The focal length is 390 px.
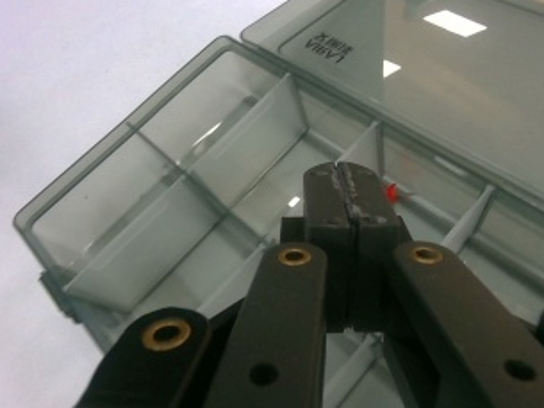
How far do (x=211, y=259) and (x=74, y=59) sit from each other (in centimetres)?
20.3

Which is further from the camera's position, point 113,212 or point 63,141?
point 63,141

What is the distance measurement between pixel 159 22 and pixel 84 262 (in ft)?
0.60

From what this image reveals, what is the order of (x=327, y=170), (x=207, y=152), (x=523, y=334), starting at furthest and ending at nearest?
(x=207, y=152) → (x=327, y=170) → (x=523, y=334)

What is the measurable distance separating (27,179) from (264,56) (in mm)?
166

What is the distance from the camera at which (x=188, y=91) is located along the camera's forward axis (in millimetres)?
196

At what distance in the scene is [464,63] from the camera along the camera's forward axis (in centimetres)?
19.8

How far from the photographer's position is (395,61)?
212 millimetres

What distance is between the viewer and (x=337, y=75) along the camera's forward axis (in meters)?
0.20

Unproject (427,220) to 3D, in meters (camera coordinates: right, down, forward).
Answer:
(0.069, 0.007, 0.166)

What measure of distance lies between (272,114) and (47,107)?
18.2cm

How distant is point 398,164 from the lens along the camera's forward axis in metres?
0.18

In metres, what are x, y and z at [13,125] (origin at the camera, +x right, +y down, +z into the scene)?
(-0.173, -0.053, 0.276)

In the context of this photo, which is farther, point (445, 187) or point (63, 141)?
point (63, 141)

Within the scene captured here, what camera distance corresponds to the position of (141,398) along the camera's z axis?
0.159ft

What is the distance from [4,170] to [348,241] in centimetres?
25.6

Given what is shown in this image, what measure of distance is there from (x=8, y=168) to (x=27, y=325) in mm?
109

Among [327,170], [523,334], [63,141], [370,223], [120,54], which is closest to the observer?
[523,334]

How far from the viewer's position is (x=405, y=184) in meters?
0.18

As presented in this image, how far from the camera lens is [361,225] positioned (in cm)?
8.0

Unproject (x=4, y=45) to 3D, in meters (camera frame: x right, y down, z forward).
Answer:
(-0.211, -0.126, 0.327)

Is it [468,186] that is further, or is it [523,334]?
[468,186]

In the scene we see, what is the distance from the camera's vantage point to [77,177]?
184 millimetres
